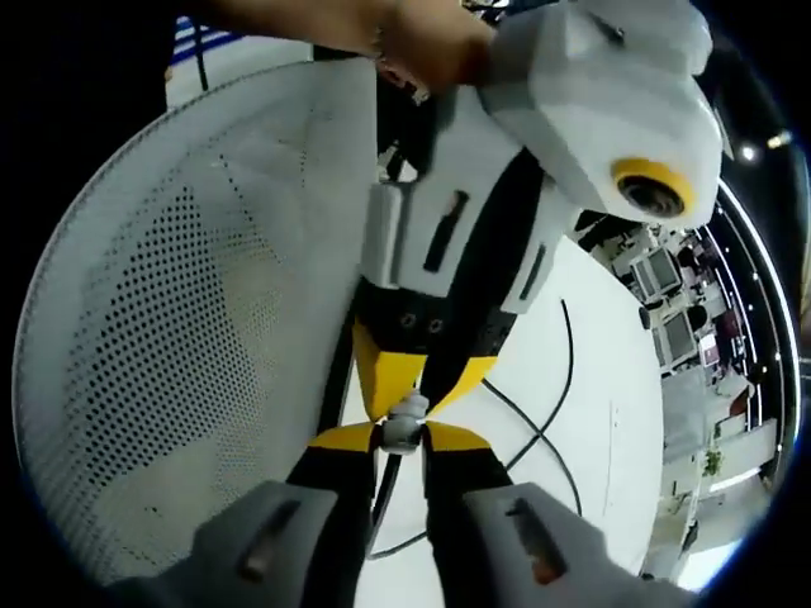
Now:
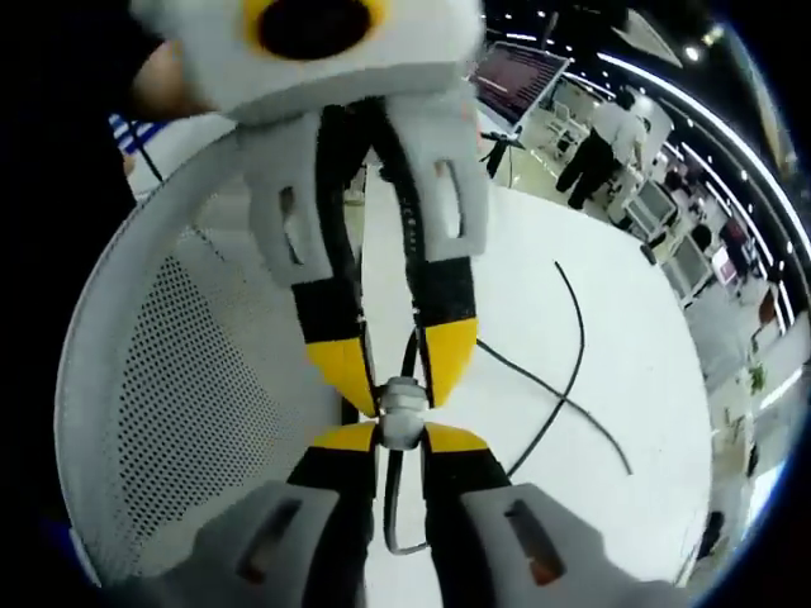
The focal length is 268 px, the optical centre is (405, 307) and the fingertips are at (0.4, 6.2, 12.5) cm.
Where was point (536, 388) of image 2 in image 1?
[516, 417]
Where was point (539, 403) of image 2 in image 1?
[516, 432]
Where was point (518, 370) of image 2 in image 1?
[501, 397]
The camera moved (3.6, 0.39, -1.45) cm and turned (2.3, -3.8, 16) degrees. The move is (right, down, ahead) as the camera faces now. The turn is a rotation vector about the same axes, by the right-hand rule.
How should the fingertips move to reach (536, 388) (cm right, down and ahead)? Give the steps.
Match in image 1: (516, 417)
Lens distortion: too large to triangulate
Depth ≈ 32.1 cm
Right of the camera ≈ 17.8 cm
Down from the camera ≈ 11.0 cm
Offset = (right, down, depth) − fingertips = (17.8, 11.0, 32.1) − (0.4, 6.2, 12.5) = (17.4, 4.8, 19.6) cm
Is that point where the fingertips would close? no
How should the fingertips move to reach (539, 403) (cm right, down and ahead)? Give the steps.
Match in image 1: (516, 432)
Lens distortion: too large to triangulate
Depth ≈ 31.0 cm
Right of the camera ≈ 17.9 cm
Down from the camera ≈ 12.8 cm
Offset = (right, down, depth) − fingertips = (17.9, 12.8, 31.0) − (0.4, 6.2, 12.5) = (17.5, 6.6, 18.5) cm
Is that point where the fingertips would close? no
